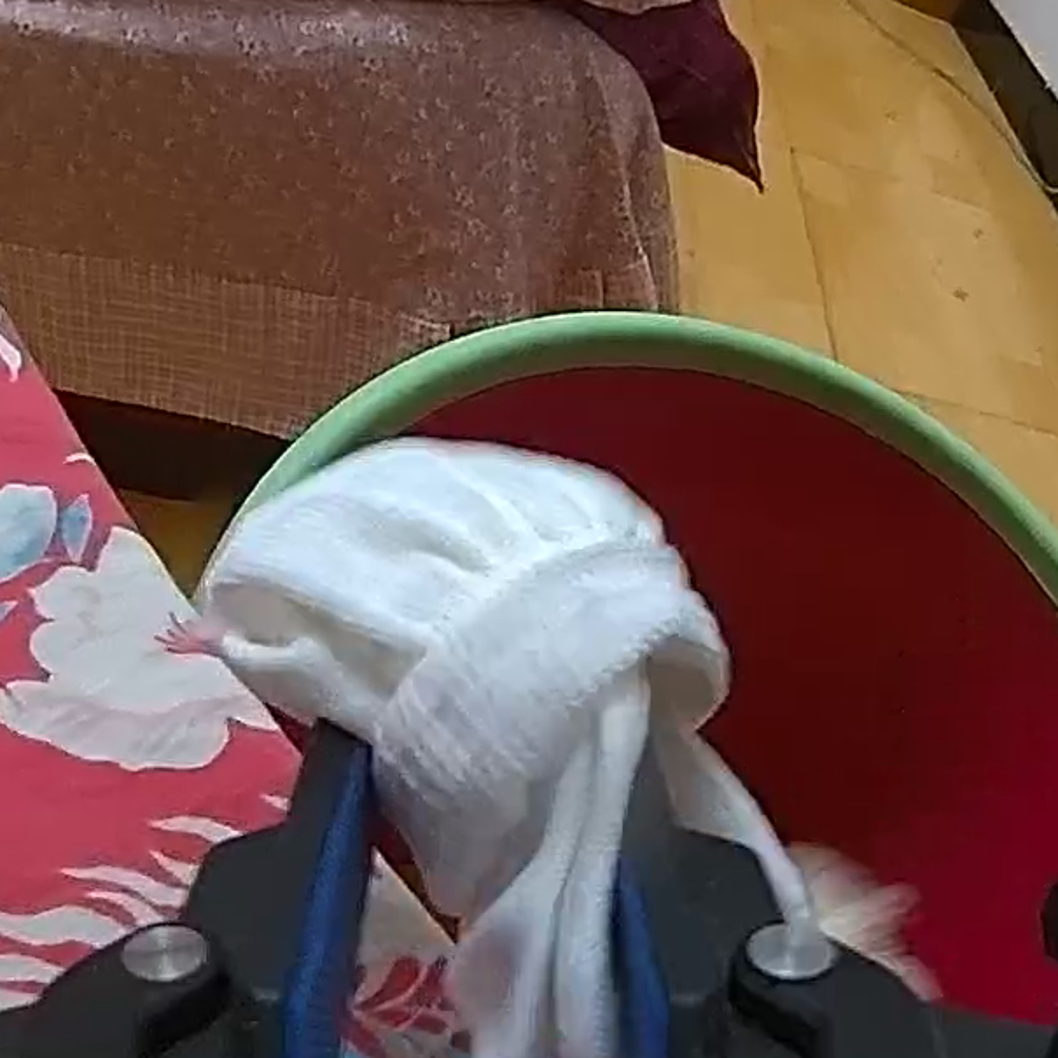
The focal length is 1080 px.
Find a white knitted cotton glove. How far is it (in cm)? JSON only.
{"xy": [495, 616], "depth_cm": 10.5}
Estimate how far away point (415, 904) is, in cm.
15.7
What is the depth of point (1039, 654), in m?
0.266
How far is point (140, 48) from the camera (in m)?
0.555
